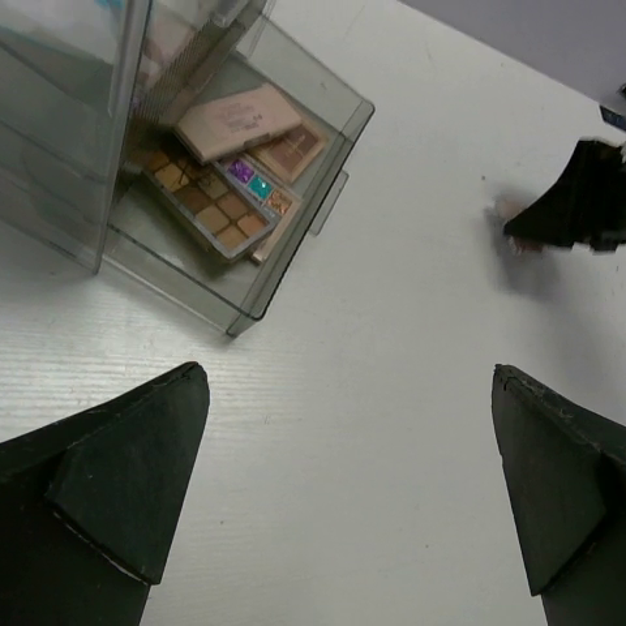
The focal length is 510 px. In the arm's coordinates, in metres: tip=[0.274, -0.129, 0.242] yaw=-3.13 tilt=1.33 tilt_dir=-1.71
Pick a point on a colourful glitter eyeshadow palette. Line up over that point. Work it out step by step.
Colourful glitter eyeshadow palette: pixel (223, 218)
Going straight down, the gripper lands at: (170, 462)
Gap right in the picture: about 0.005 m
Gap up in the picture: about 0.168 m
Picture right, in the arm's axes = (cos(yaw), sin(yaw)) = (cos(-3.13), sin(-3.13)) = (-1.000, -0.012)
Picture up, in the arm's axes = (-sin(yaw), cos(yaw)) = (0.012, -1.000)
Move = gap right * picture right + gap up * picture up = 0.005 * (-1.000, -0.012) + 0.168 * (0.012, -1.000) = (-0.003, -0.168) m
New position = tip + move = (0.274, -0.129) + (-0.003, -0.168) = (0.271, -0.297) m
Length of the move = sqrt((-0.003)^2 + (-0.168)^2) = 0.168 m
Lined up before moving (within 0.02 m)? 0.168 >= 0.02, so no
